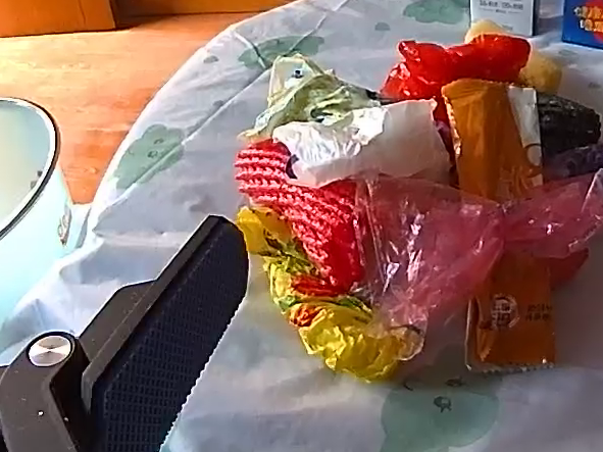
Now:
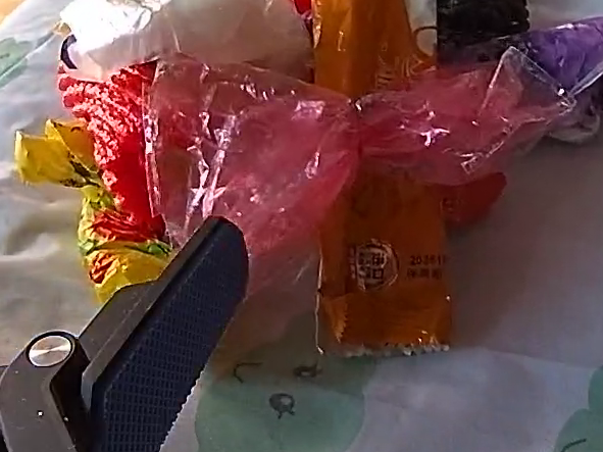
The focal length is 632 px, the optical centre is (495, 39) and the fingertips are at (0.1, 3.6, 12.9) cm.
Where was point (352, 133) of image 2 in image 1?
[500, 226]
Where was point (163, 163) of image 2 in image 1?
[367, 246]
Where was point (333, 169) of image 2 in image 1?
[488, 251]
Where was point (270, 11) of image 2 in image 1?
[433, 139]
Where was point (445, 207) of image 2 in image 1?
[550, 272]
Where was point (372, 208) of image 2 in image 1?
[502, 273]
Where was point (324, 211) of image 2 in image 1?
[482, 277]
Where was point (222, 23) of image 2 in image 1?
[406, 151]
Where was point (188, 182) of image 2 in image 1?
[380, 257]
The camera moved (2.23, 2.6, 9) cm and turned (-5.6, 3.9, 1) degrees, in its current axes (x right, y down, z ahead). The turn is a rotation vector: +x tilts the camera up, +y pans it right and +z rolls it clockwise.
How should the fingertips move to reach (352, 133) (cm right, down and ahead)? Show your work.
Match in image 1: (500, 226)
Lens distortion: small
Without the rotation = (500, 226) rotated by (5.6, -3.9, -1) degrees = (460, 161)
Shift in x = 460 − 352 = 108 px
Pixels from centre = 460 − 495 = -35 px
Depth = (focal length × move right − pixels from centre × move ahead) / shift = (632 × 2.23 − (-35) × 9) / 108 = (1409.36 − (-315)) / 108 = 1724.36 / 108 = 16.0 cm
Right of the camera = (x − centre x) × depth / focal length = (352 − 495) × 16.0 / 632 = -3.6 cm
Down from the camera = (y − centre y) × depth / focal length = (133 − 39) × 16.0 / 632 = 2.4 cm
From the fingertips = (right, down, depth) − fingertips = (-3.6, 2.4, 16.0) − (0.1, 3.6, 12.9) = (-3.7, -1.2, 3.1) cm
Between the fingers? no
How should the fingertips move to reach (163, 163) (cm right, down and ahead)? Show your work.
Match in image 1: (367, 246)
Lens distortion: too large to triangulate
Depth ≈ 14.5 cm
Right of the camera ≈ -8.6 cm
Down from the camera ≈ 3.2 cm
From the fingertips = (right, down, depth) − fingertips = (-8.6, 3.2, 14.5) − (0.1, 3.6, 12.9) = (-8.7, -0.4, 1.6) cm
Between the fingers? no
